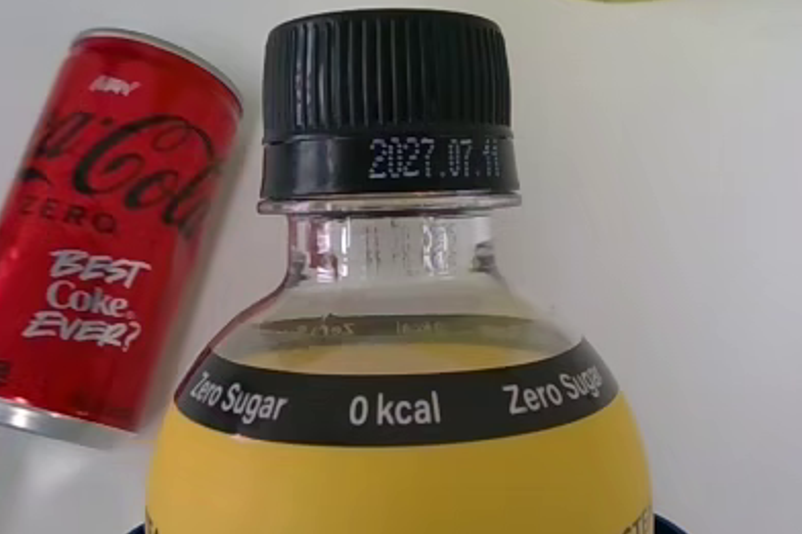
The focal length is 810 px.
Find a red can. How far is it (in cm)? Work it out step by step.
Pixel: (74, 299)
Edges: (26, 429), (159, 42)
Size in pixels = √((159 - 26)² + (429 - 42)²) = 409 px
Physical size ≈ 10.4 cm
Distance = focal length × physical size / size in pixels = 810 × 10.4 / 409 = 20.6 cm
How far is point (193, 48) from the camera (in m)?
0.274
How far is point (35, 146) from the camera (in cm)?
21.0
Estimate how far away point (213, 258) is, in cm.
25.1
